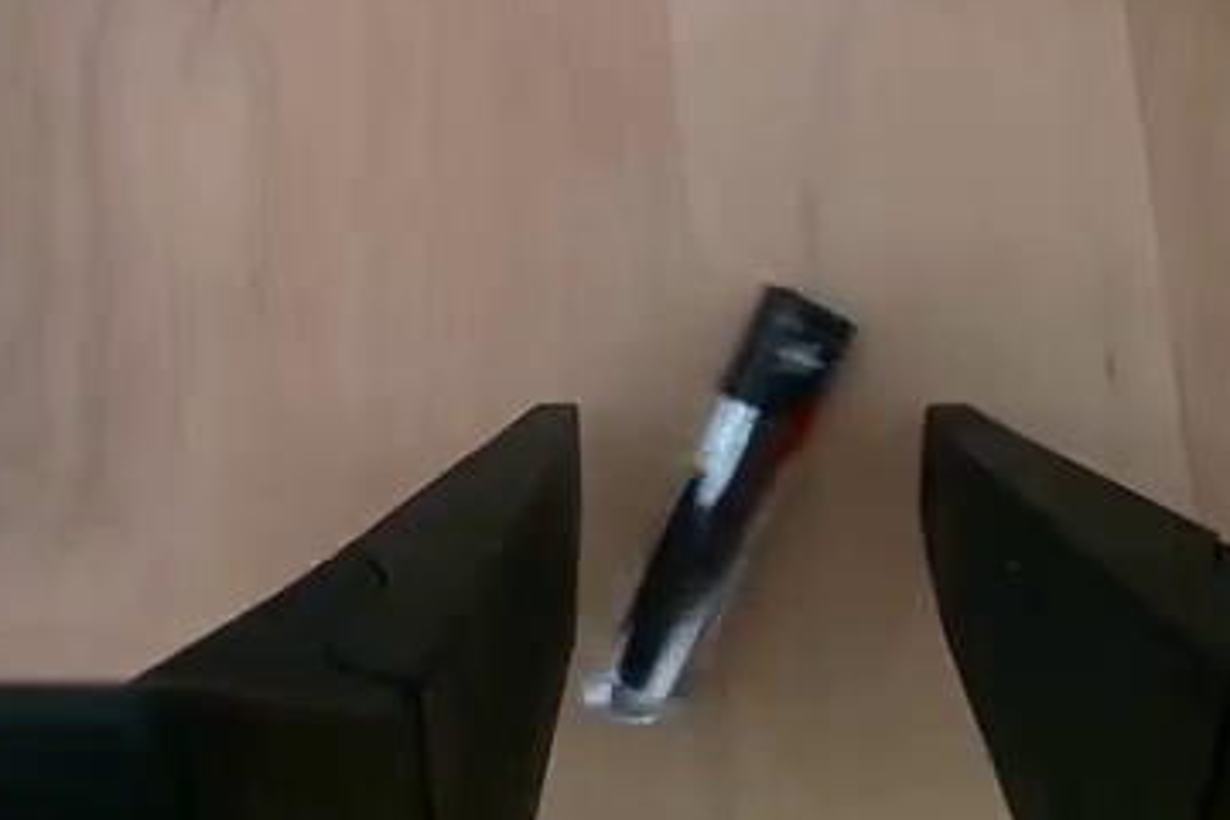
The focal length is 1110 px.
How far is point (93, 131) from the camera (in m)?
0.120
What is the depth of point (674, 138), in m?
0.113
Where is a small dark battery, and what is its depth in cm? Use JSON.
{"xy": [790, 350], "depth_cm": 10.4}
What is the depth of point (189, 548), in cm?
11.3
